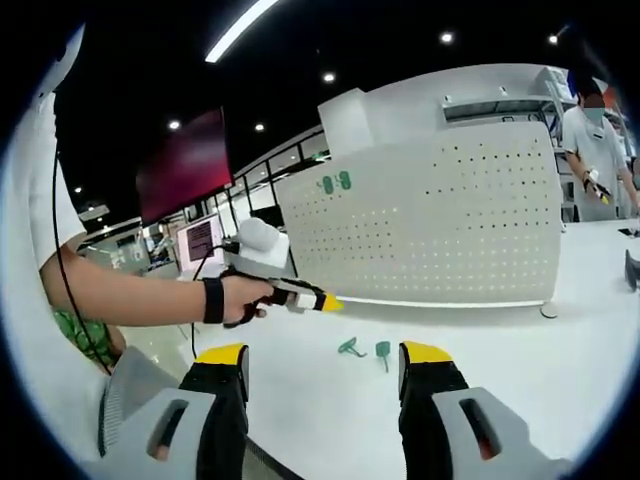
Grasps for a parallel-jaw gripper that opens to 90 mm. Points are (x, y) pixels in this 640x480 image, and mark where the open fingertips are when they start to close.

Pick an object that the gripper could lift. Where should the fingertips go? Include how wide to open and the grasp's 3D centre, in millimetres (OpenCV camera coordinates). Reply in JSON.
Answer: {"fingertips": [[370, 355], [397, 351]], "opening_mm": 47, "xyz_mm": [104, 182, 320]}

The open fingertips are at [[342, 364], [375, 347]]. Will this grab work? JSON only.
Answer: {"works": false, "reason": "misses"}

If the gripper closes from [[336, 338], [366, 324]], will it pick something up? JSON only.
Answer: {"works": false, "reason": "misses"}

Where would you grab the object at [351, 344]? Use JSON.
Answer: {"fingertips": [[331, 354], [363, 340]]}

